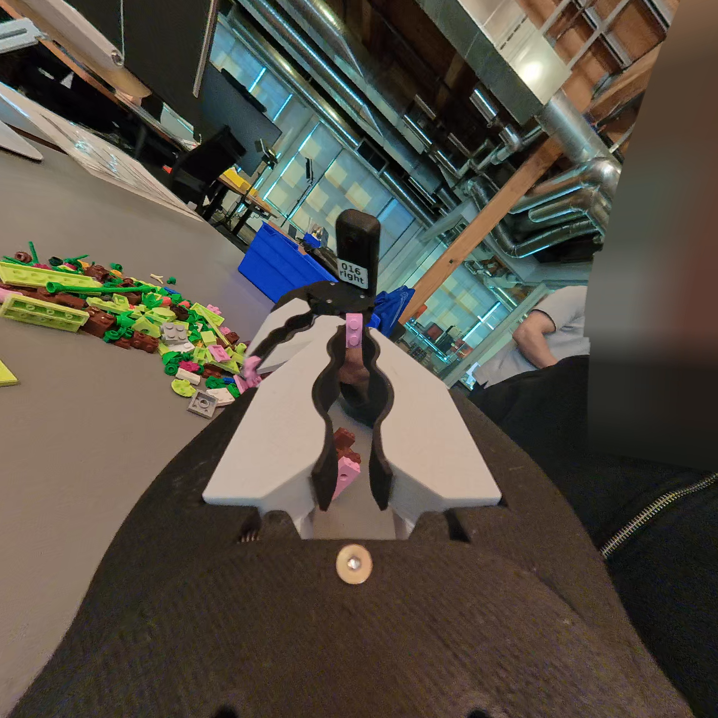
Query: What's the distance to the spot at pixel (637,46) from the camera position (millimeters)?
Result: around 2233 mm
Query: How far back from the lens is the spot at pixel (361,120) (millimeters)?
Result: around 4738 mm
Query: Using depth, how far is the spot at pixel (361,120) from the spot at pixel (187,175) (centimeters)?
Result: around 393.1 cm
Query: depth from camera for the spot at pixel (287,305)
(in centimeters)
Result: around 30.2 cm
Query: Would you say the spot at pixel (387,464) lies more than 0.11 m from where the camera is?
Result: no
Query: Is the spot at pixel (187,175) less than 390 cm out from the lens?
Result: yes
